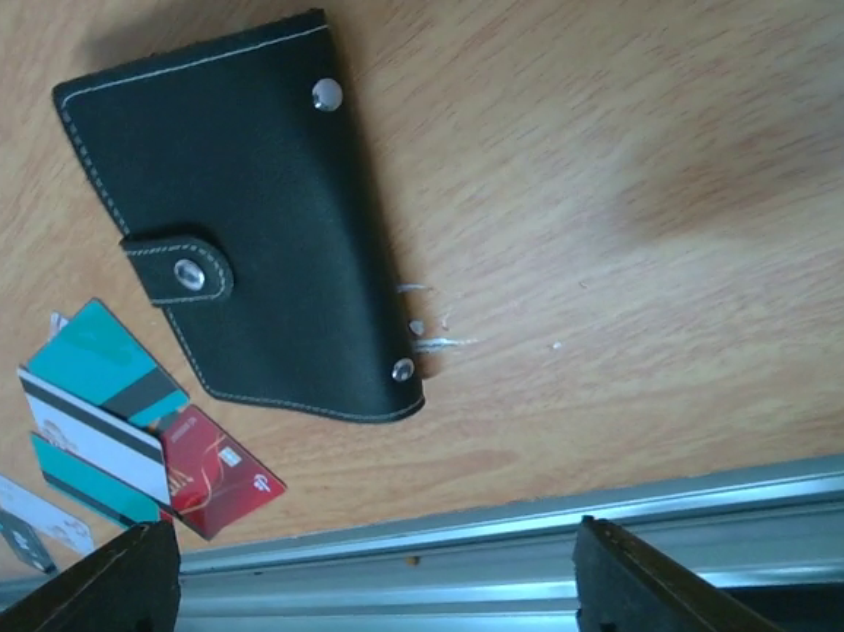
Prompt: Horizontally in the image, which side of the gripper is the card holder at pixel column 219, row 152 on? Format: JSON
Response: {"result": "left"}

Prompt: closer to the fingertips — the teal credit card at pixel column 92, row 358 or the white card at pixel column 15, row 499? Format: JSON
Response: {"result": "teal credit card"}

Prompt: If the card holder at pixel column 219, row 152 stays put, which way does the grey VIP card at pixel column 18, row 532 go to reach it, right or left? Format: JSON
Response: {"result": "right"}

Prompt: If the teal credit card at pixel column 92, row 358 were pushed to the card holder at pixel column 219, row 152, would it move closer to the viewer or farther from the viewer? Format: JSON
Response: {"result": "closer"}

